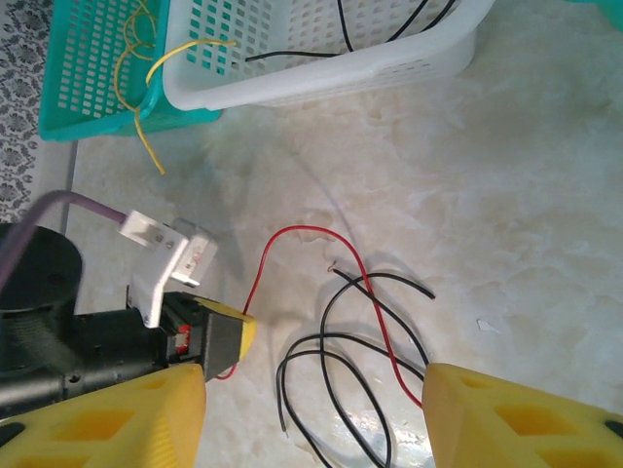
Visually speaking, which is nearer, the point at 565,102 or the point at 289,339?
the point at 565,102

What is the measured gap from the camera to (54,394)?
22.3 cm

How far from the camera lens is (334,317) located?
32.5 cm

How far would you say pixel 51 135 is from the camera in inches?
17.82

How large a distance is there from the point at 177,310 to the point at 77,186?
48.3 centimetres

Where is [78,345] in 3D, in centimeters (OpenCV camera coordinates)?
(-14.3, 6.6, 23.2)

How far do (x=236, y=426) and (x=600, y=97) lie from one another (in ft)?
1.306

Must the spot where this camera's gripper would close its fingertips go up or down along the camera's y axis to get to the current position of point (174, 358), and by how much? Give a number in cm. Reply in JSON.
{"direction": "down", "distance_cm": 4.6}

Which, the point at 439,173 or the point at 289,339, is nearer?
the point at 439,173

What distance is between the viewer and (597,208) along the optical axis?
22.8 cm

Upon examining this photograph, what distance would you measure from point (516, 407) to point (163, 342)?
23.8 centimetres

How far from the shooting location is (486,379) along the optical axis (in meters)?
0.080

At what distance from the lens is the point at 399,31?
304mm

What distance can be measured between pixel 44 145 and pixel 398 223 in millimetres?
680

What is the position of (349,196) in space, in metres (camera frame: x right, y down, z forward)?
(0.033, -0.036, 0.329)

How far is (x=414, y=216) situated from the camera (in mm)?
294

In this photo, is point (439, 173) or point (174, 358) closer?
point (174, 358)

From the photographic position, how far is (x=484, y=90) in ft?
0.896

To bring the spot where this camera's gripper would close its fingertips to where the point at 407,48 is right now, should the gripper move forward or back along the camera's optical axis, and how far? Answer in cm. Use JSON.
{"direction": "forward", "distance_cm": 10.3}

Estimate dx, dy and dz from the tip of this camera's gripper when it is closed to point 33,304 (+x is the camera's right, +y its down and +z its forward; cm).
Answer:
(-13.1, -0.4, 8.4)

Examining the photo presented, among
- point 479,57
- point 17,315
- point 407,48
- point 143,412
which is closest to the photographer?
point 143,412

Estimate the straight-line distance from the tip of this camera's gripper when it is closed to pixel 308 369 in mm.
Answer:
254

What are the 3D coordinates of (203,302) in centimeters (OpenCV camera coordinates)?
(-8.9, 5.3, 31.5)

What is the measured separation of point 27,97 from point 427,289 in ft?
2.427

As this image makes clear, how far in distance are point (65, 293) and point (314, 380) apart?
0.211m

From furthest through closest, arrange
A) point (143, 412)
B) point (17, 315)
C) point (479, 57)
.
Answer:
point (479, 57)
point (17, 315)
point (143, 412)

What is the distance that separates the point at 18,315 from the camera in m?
0.175
